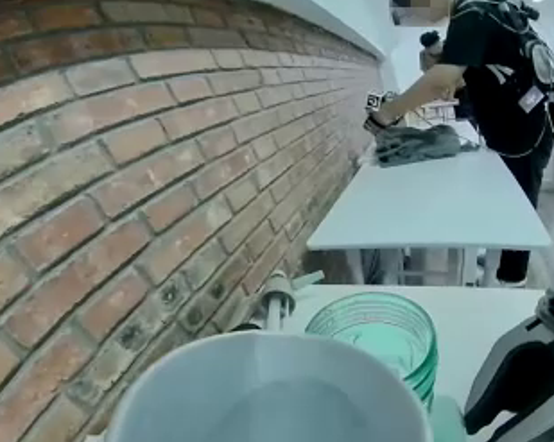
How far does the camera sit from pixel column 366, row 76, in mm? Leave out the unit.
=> 2379
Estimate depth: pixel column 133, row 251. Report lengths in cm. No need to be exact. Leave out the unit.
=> 36
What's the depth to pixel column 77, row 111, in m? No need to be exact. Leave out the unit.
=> 0.32
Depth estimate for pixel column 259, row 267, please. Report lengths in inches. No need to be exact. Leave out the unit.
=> 24
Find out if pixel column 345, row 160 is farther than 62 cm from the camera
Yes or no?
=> Yes.
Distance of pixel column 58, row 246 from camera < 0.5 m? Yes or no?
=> Yes.
